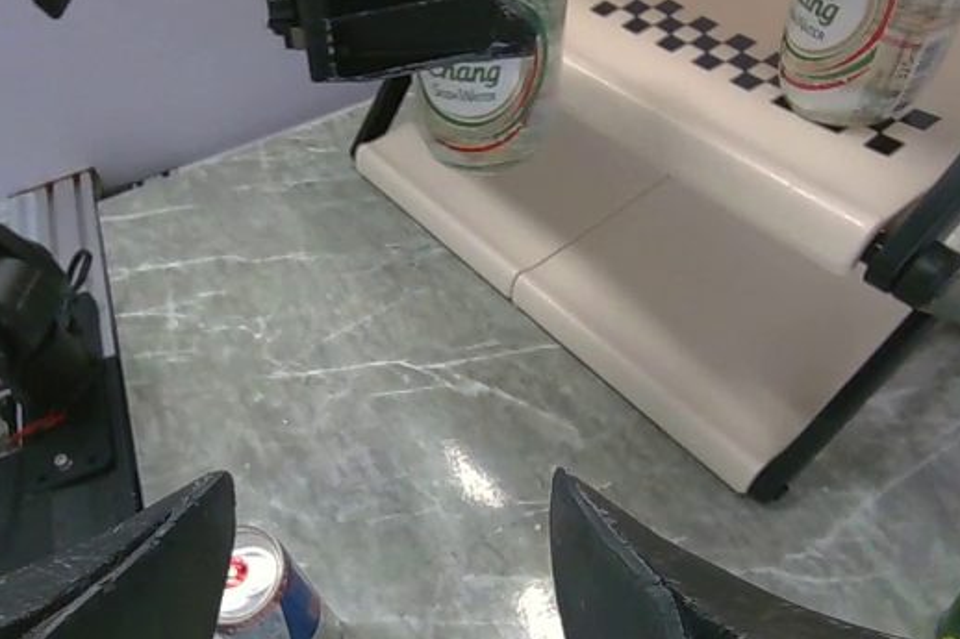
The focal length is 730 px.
1. The slim can at (275,617) — left of the gripper or not?
yes
2. How far forward along the gripper's pointing direction does the slim can at (275,617) sit relative to the gripper's fingertips? No need to be exact.
about 64 millimetres
3. The top tier is to the right of the end effector, true?
yes
